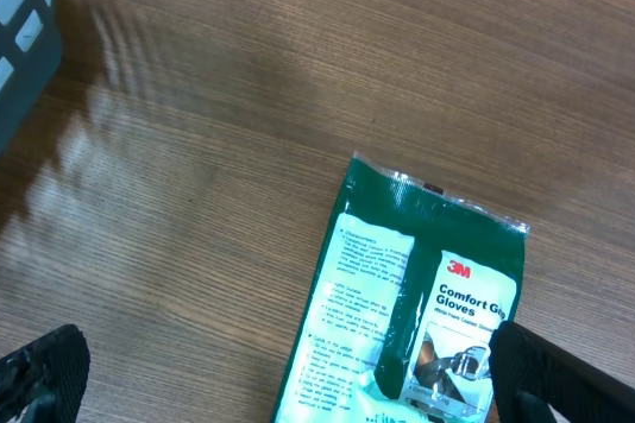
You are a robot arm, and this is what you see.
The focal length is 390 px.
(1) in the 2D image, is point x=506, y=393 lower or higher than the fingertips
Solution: lower
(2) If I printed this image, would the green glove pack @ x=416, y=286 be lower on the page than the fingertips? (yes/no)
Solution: no
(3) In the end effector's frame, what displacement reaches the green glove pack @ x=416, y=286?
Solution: 8.0 centimeters to the right, 7.7 centimeters down, 12.5 centimeters forward
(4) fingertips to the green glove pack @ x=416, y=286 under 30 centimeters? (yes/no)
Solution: yes
